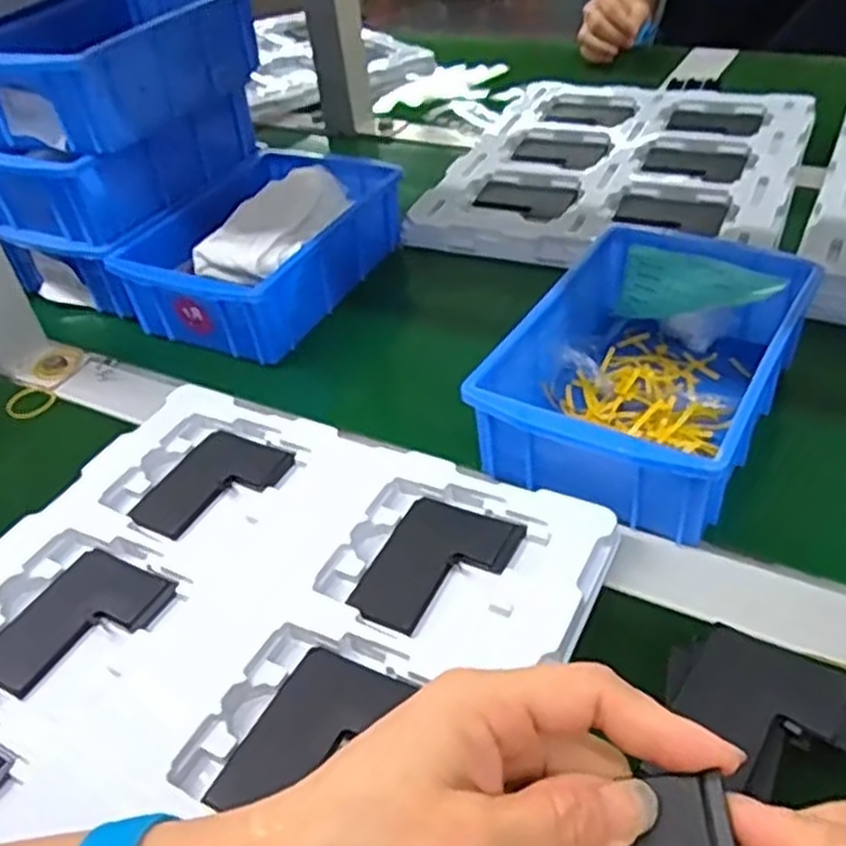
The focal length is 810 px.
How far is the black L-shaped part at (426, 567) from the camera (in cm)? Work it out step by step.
Edges: (473, 511), (392, 631)
Actual span ≈ 7.0 cm
Span in the image = √((473 − 392)² + (631 − 511)²) = 145 px
Depth = focal length × actual span / span in the image = 810 × 7.0 / 145 = 39.1 cm
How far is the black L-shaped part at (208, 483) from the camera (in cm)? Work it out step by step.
Edges: (135, 523), (274, 446)
Actual span ≈ 8.8 cm
Span in the image = √((274 − 135)² + (523 − 446)²) = 159 px
Depth = focal length × actual span / span in the image = 810 × 8.8 / 159 = 44.8 cm
